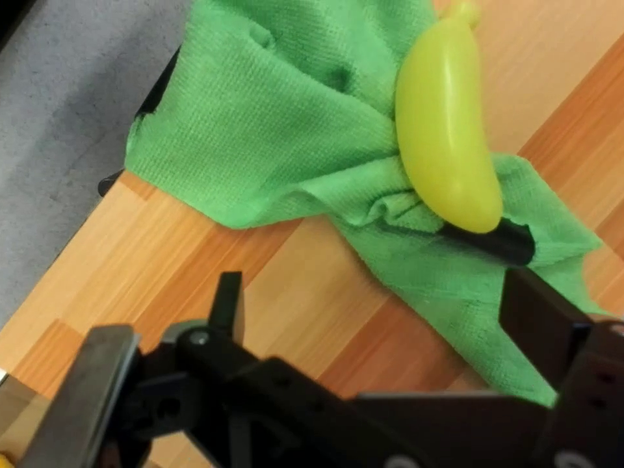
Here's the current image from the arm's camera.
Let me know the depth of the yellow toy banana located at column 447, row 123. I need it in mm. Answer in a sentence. Relative to the camera, the yellow toy banana located at column 447, row 123 sits at a depth of 182 mm.
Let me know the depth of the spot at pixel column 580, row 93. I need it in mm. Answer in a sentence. Relative to the camera, the spot at pixel column 580, row 93 sits at a depth of 220 mm.
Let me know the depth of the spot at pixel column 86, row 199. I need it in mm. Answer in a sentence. Relative to the camera, the spot at pixel column 86, row 199 sits at a depth of 736 mm.
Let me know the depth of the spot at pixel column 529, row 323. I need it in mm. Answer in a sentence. Relative to the camera, the spot at pixel column 529, row 323 sits at a depth of 149 mm.
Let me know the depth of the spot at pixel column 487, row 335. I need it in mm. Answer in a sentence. Relative to the camera, the spot at pixel column 487, row 335 sits at a depth of 227 mm.
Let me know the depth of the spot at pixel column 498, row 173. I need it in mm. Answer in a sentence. Relative to the camera, the spot at pixel column 498, row 173 sits at a depth of 208 mm.
